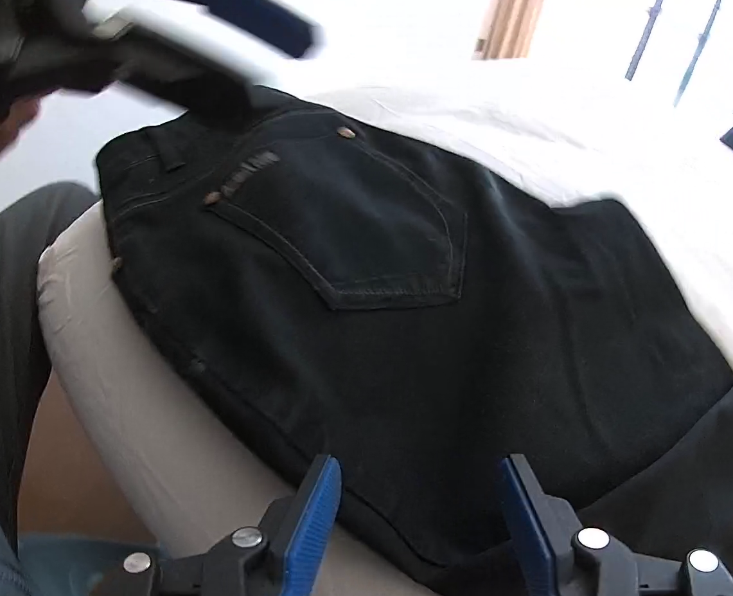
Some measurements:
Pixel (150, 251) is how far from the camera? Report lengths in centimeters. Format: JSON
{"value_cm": 18.2}
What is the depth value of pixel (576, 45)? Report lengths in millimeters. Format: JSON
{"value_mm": 2207}
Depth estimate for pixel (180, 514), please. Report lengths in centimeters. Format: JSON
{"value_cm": 12.0}
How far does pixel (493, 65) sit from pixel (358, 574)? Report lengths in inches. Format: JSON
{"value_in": 28.6}
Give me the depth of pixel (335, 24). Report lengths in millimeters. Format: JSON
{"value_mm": 1191}
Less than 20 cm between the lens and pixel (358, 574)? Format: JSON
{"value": true}
